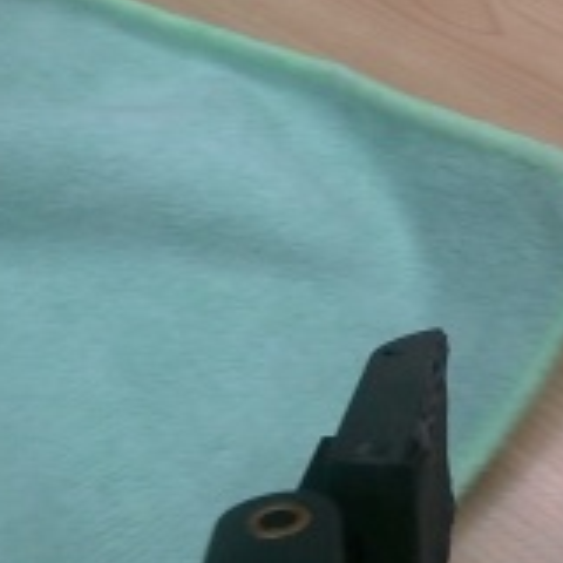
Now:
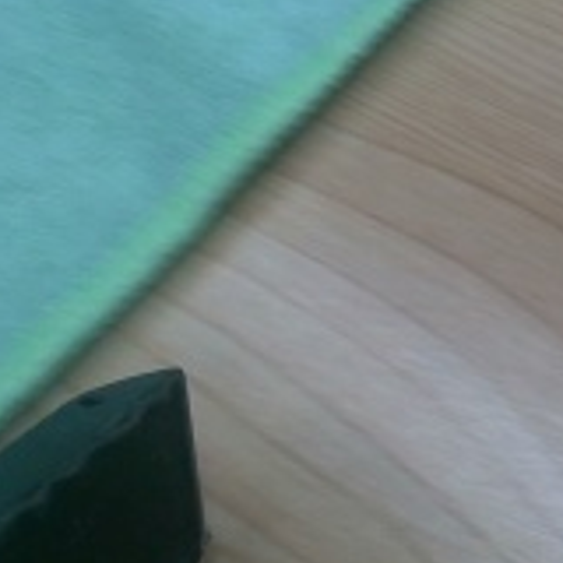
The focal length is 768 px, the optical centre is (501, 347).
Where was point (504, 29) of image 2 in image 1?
[480, 521]
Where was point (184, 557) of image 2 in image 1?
on the gripper
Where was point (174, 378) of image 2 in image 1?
on the gripper
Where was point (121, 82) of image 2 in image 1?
out of view
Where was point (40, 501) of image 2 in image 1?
on the gripper
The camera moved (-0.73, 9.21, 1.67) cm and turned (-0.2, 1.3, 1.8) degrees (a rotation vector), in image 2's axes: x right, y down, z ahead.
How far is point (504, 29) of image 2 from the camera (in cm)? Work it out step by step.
Same point in image 1: (480, 521)
Lens distortion: small
Corrected for the turn = (480, 521) rotated by (0.2, -1.3, -1.8) degrees = (468, 519)
Disparity in y = 519 - 29 = 490 px
Pixels from centre = 519 - 347 = 172 px
Depth = (focal length * move down - pixels from centre * move ahead) / disparity = (768 * 9.21 - 172 * 1.67) / 490 = (7073.28 - 287.24) / 490 = 6786.04 / 490 = 13.8 cm
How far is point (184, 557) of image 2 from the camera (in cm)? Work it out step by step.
Same point in image 1: it moves with the camera, so can't triangulate
Estimated depth ~ 8.0 cm
